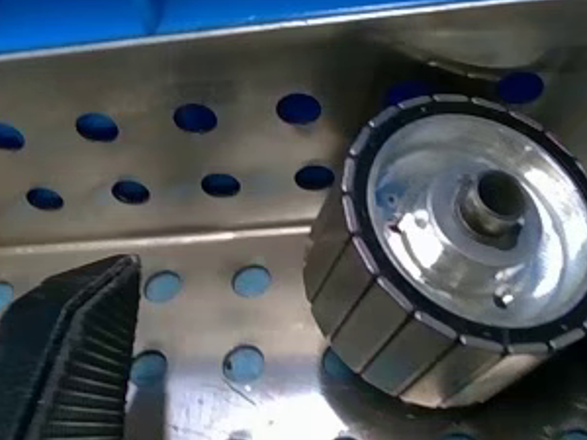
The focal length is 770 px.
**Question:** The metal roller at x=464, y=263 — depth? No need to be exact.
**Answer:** 89mm.

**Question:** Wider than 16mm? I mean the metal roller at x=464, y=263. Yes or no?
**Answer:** Yes.

